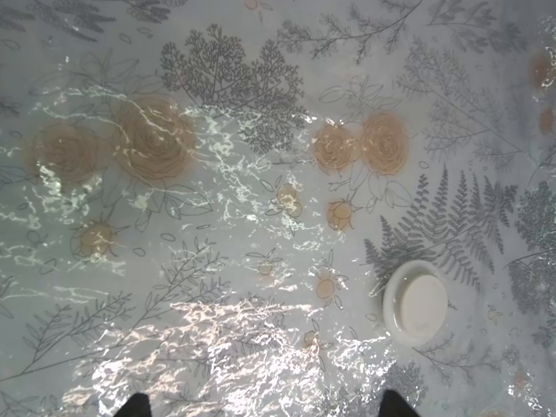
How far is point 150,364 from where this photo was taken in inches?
6.25

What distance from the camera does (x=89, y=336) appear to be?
148mm

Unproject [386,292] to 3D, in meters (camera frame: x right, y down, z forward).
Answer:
(0.068, 0.050, 0.209)

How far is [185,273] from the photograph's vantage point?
0.548ft

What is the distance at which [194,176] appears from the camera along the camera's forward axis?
0.556 ft

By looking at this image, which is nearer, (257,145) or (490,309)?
(257,145)

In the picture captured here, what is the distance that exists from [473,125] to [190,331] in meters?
0.242

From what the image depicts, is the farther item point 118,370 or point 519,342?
point 519,342

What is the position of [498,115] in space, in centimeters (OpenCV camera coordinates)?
(17.1, -6.7, 26.8)

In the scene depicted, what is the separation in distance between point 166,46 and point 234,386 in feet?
0.568

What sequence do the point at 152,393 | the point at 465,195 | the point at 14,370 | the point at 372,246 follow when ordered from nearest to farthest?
the point at 14,370, the point at 152,393, the point at 372,246, the point at 465,195

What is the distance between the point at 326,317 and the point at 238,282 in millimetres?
62

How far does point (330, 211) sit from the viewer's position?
20.4 cm

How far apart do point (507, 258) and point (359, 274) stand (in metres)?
0.143

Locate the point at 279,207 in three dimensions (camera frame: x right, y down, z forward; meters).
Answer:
(0.001, 0.000, 0.190)

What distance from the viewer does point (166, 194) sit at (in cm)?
16.4

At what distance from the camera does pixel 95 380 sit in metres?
0.148

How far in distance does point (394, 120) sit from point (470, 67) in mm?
83

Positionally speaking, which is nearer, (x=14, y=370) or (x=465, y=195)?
(x=14, y=370)

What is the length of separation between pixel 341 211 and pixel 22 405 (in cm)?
18.8

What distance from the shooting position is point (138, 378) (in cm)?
15.6

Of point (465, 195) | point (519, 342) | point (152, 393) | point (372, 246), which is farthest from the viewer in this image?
point (519, 342)

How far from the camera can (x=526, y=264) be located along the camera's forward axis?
0.922 feet
